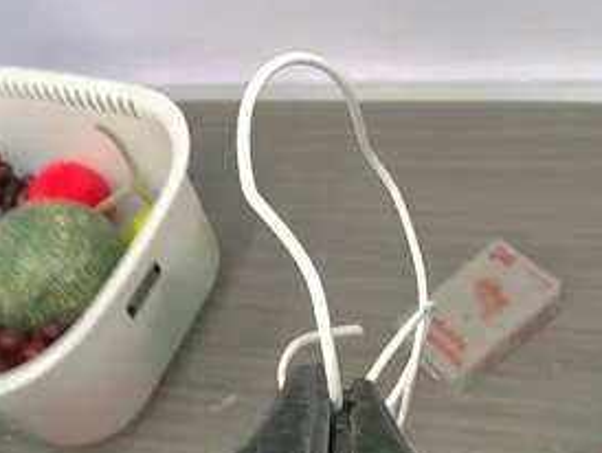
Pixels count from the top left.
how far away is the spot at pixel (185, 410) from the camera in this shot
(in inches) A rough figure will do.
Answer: about 27 inches
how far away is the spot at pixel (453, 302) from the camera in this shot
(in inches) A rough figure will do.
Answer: about 25 inches
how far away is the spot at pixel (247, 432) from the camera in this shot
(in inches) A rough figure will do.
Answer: about 26 inches
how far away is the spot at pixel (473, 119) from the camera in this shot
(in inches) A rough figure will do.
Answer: about 31 inches
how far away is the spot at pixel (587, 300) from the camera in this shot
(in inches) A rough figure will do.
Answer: about 25 inches
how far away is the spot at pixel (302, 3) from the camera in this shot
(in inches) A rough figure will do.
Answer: about 32 inches
